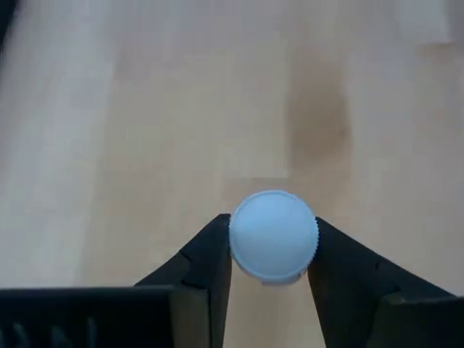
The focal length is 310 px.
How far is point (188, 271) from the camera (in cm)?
6.7
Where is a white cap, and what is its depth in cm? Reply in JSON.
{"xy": [273, 225], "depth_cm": 9.5}
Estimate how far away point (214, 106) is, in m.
0.246
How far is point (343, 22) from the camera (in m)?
0.271
